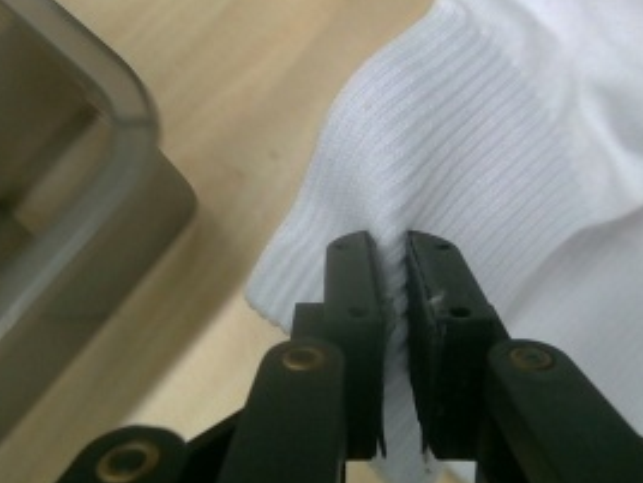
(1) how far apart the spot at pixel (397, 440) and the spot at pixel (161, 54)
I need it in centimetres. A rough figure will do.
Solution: 18
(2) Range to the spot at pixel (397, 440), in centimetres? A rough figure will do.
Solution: 10
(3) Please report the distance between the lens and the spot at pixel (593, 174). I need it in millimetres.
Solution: 134
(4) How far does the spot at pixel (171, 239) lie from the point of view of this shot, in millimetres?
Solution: 195
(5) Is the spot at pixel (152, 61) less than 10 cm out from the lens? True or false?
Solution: false
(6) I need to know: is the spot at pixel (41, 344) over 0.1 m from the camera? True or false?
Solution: true
